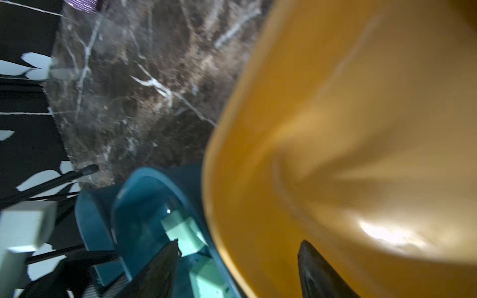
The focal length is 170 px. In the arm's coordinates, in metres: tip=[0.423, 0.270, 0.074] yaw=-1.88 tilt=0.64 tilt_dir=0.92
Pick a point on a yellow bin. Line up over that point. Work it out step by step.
Yellow bin: pixel (340, 162)
Where the gripper would land: (237, 247)
Error right in the picture ≈ 0.041 m
Error up in the picture ≈ 0.040 m
Picture right, in the arm's axes = (cos(yaw), sin(yaw)) = (cos(-1.88), sin(-1.88)) = (-0.304, -0.953)
Picture up, in the arm's axes = (-sin(yaw), cos(yaw)) = (0.953, -0.304)
Move = error right × picture right + error up × picture up = 0.041 × (-0.304, -0.953) + 0.040 × (0.953, -0.304) = (0.026, -0.051) m
New position = tip + move = (0.423, 0.270) + (0.026, -0.051) = (0.449, 0.219) m
Distance to move = √(0.026² + (-0.051)²) = 0.057 m
Lined up to begin with (within 0.02 m)? 0.057 ≥ 0.02, so no
